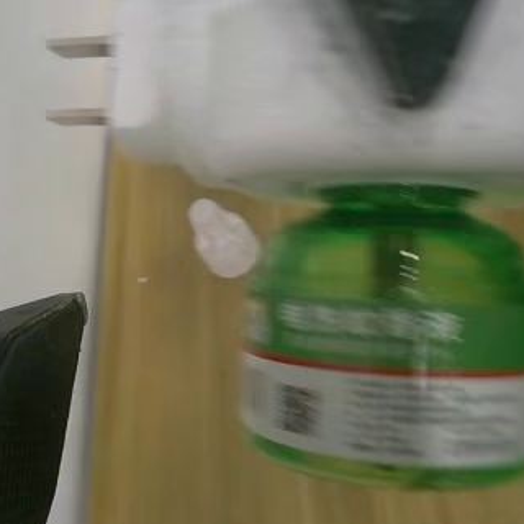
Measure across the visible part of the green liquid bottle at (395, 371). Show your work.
Actual size ≈ 3.5 cm
Edges: (387, 483), (409, 188)
Size in the image = √((409 - 387)² + (483 - 188)²) = 296 px
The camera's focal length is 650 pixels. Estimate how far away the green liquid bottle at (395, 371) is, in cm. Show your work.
Distance = focal length × actual size / size in the image = 650 × 3.5 / 296 = 7.7 cm
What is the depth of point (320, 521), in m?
0.241
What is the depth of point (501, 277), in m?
0.078
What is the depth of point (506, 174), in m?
0.075
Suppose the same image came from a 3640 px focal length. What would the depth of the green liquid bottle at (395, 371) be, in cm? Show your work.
Distance = focal length × actual size / size in the image = 3640 × 3.5 / 296 = 43.0 cm
